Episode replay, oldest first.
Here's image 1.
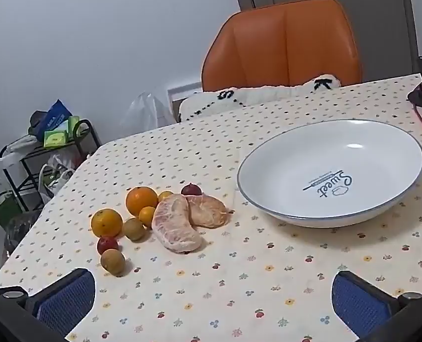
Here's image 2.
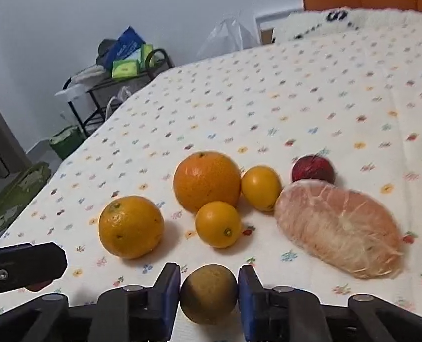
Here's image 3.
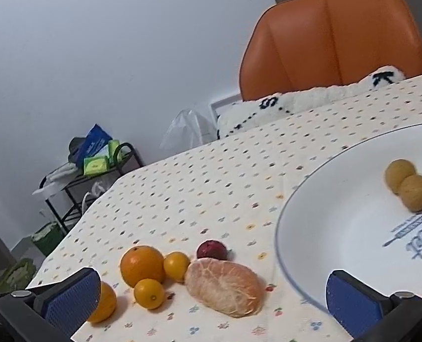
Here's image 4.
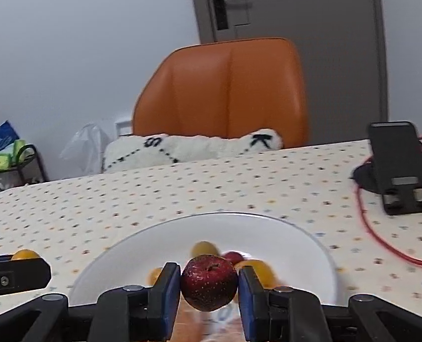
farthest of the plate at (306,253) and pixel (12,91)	Pixel (12,91)
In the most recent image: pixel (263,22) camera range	1.6 m
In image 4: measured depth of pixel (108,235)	0.4 m
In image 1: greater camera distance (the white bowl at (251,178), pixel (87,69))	Pixel (87,69)
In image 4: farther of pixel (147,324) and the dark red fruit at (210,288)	The dark red fruit at (210,288)
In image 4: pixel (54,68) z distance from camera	1.8 m
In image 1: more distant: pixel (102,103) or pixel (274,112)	Pixel (102,103)
